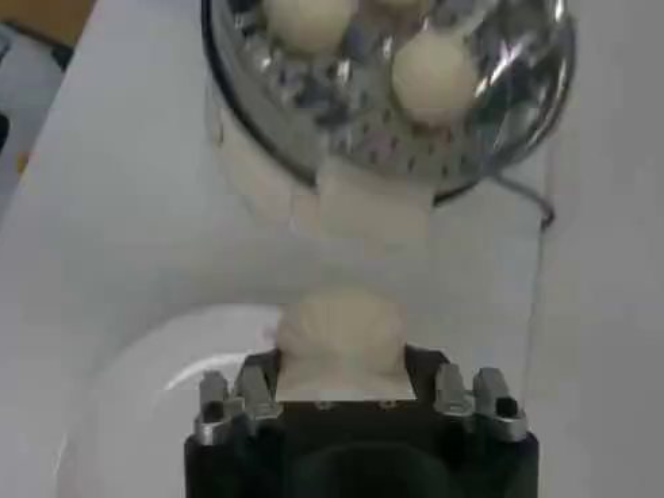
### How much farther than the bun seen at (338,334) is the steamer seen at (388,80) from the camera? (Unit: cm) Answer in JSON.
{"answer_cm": 18.6}

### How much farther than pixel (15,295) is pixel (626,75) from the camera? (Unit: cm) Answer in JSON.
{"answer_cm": 13.7}

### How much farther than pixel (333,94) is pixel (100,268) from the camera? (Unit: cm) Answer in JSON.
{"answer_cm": 5.5}

